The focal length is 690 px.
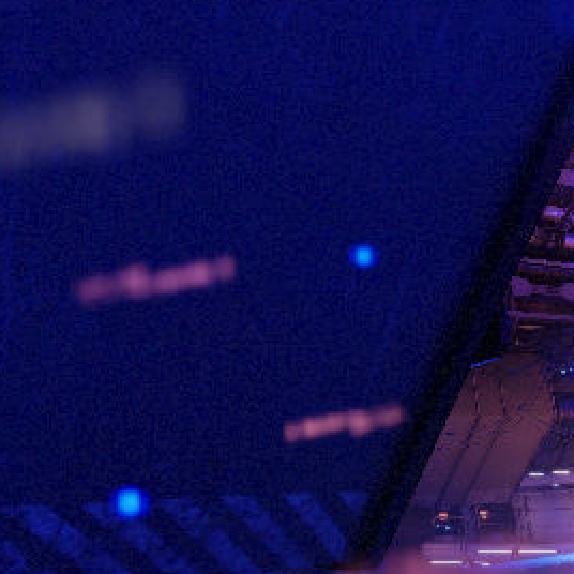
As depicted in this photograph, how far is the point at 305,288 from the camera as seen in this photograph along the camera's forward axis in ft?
11.9

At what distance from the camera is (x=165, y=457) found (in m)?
3.76

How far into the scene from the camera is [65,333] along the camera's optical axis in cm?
319

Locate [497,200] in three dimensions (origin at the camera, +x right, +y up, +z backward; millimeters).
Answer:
(1140, 449, -3854)

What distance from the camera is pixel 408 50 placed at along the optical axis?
3255mm

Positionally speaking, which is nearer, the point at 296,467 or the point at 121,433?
the point at 121,433

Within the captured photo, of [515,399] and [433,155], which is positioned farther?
[515,399]

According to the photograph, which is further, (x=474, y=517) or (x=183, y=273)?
(x=474, y=517)

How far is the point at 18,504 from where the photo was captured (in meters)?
3.51

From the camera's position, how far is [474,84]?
3470 millimetres

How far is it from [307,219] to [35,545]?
2348mm

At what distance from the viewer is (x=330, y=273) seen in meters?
3.64

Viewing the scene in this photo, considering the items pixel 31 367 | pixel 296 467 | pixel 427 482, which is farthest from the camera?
pixel 427 482

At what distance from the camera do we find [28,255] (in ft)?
9.74

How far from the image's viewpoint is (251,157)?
3.18 metres

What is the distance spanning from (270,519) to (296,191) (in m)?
2.20

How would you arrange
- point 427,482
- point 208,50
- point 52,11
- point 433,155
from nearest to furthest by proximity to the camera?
point 52,11
point 208,50
point 433,155
point 427,482

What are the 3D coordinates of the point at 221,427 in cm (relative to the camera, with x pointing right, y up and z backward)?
(-38, -81, -382)

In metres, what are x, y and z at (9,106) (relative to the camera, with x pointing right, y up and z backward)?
(-1.07, 0.68, -2.70)

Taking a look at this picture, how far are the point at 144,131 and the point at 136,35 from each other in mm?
368

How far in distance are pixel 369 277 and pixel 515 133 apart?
1.04m

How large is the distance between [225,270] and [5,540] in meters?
1.93

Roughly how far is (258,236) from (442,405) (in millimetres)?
1803
